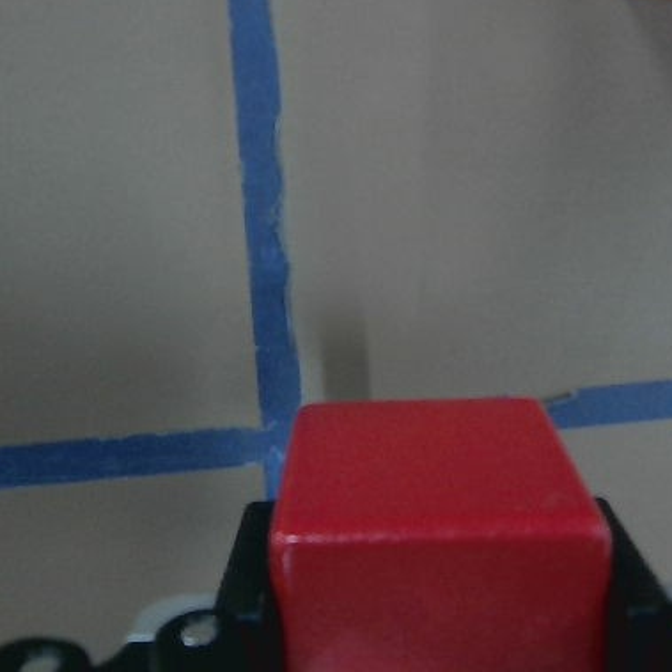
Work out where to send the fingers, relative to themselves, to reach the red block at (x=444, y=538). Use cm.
I'd say 0.1 cm to the right, 1.7 cm up and 3.2 cm back.
